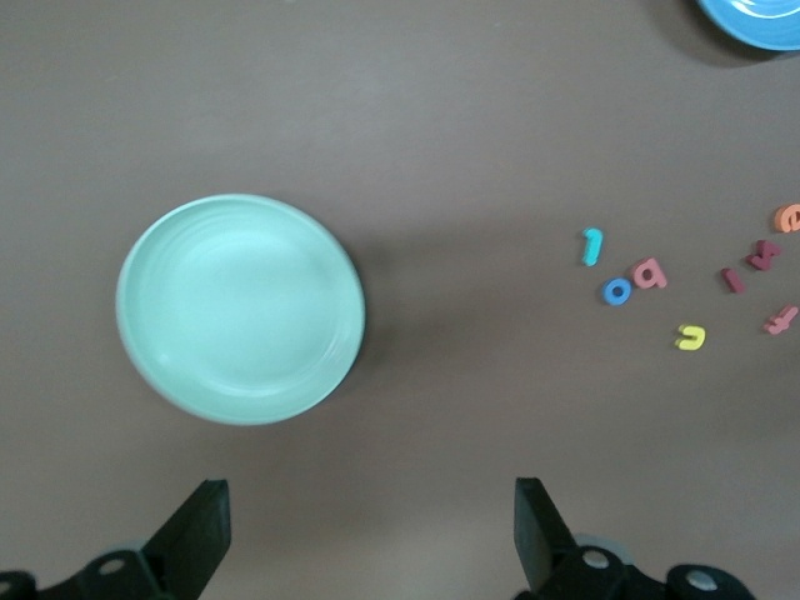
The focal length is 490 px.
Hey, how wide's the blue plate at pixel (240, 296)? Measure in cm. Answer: 20.0 cm
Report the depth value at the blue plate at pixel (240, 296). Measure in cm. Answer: 41.6 cm
